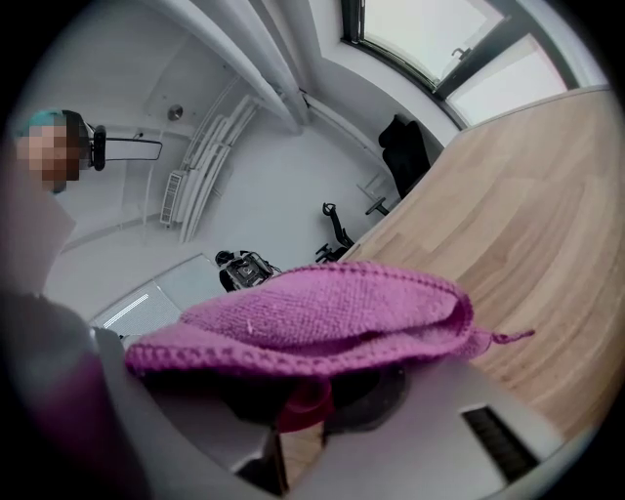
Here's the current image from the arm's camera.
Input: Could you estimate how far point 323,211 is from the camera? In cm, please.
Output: 201.4 cm
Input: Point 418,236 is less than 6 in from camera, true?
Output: no
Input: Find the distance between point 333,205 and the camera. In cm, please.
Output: 185.5 cm
